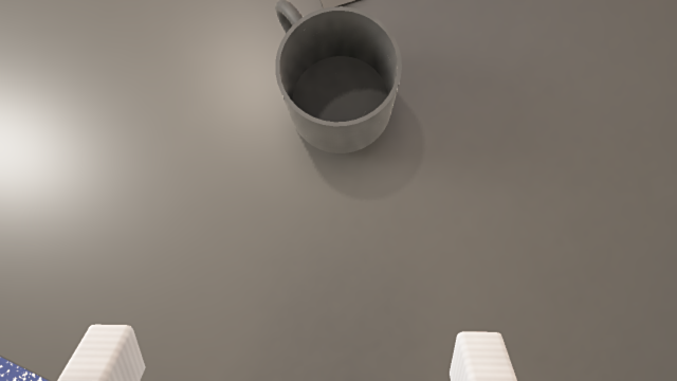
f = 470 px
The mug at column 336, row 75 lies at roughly 405 mm from the camera.
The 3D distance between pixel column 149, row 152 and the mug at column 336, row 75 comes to 172 mm.
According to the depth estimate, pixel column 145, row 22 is 421 mm from the camera.
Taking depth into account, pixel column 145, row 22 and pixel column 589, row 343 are 457 mm apart.
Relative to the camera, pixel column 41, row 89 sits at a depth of 413 mm.
